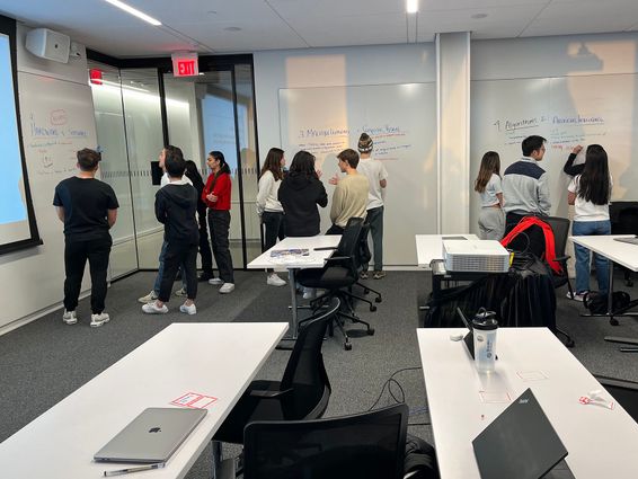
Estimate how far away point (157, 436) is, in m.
1.426
